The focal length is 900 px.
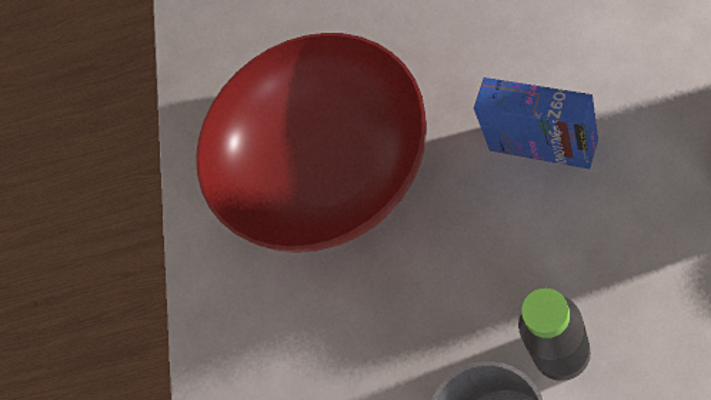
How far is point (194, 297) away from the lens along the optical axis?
0.782m

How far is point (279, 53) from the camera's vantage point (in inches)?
31.31

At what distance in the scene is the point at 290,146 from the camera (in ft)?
2.655

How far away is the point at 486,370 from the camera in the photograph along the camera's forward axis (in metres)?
0.608

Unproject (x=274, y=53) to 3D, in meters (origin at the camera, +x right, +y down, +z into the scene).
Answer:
(-0.070, -0.127, 0.794)

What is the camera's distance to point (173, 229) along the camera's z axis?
2.681ft

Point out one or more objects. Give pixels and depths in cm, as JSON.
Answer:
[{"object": "bottle", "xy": [554, 335], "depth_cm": 57.1}, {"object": "bowl", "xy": [311, 143], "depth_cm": 80.4}]

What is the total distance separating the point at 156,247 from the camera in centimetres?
167.7

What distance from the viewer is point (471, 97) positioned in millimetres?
778

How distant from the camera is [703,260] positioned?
660 millimetres
